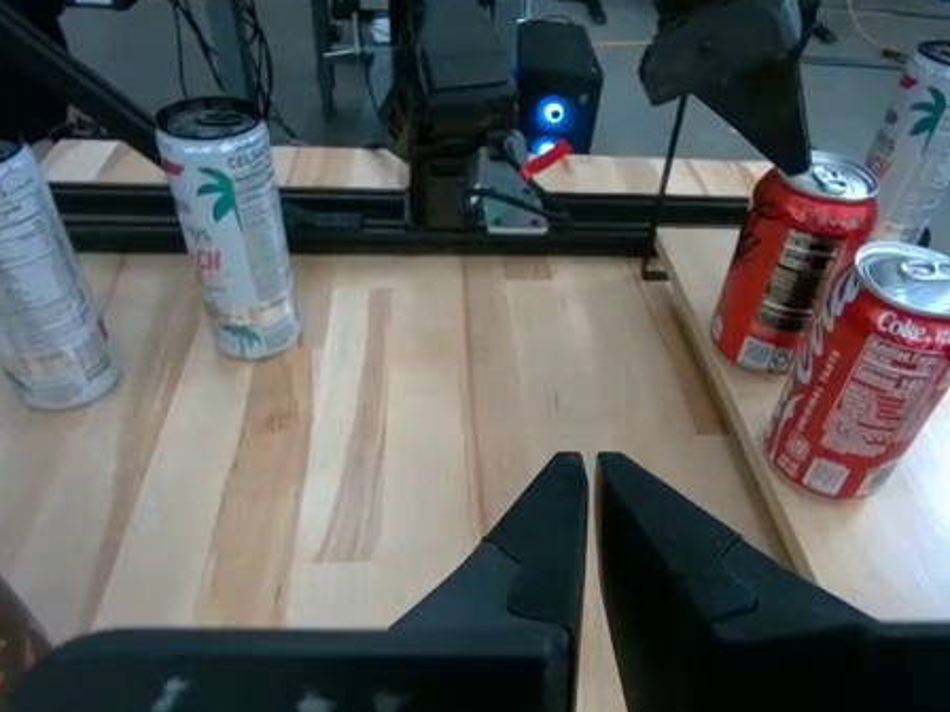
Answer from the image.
Operator: What is the longest dimension of the red can at (895, 331)? Report lengths in centimeters. No need to be exact.
Robot: 13cm
Operator: Not the pixel distance, the real one: how far is the Coke can at (811, 212) from the red can at (895, 331)? Report lengths in centimeters. No need to be exact.
Robot: 9cm
Operator: Would a ruler show the red can at (895, 331) as wider than 4cm?
Robot: yep
Operator: For the red can at (895, 331) and the Coke can at (811, 212), which is farther from the camera?
Robot: the Coke can
